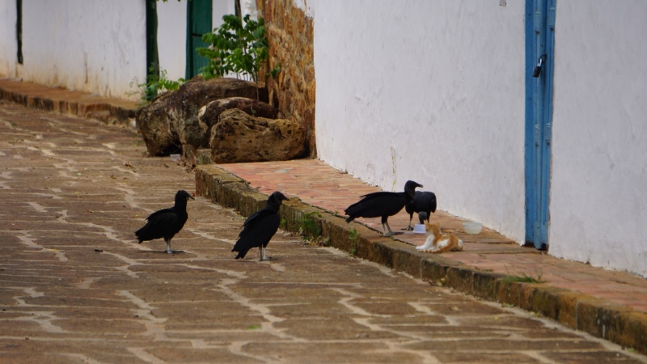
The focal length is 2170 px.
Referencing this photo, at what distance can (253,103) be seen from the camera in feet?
78.7

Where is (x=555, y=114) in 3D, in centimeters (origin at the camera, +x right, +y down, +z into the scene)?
(135, -39, 1270)

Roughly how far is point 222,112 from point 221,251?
28.3ft

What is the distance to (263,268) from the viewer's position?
13398 millimetres

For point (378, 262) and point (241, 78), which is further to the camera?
point (241, 78)

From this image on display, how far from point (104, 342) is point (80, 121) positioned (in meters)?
26.0

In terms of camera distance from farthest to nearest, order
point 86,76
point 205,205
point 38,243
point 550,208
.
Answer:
point 86,76 → point 205,205 → point 38,243 → point 550,208

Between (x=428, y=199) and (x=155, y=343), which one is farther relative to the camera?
(x=428, y=199)

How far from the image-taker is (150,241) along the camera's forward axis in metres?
16.2

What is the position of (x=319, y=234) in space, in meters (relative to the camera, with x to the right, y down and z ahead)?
(-0.03, 0.39, 15.82)

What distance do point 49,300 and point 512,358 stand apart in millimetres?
3214

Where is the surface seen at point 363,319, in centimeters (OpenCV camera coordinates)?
(19, 64, 1008)

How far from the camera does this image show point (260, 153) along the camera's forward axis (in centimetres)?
2275

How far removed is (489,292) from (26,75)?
119 ft

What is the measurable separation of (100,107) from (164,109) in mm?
8915

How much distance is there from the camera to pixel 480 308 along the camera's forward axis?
35.1ft

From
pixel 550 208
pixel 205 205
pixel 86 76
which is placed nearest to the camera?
pixel 550 208

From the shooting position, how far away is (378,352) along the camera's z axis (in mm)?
8773

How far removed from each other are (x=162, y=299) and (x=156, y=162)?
598 inches

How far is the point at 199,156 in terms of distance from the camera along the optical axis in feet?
79.7

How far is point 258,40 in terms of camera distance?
2539cm

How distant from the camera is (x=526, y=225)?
44.0 ft

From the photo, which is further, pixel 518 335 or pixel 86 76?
pixel 86 76
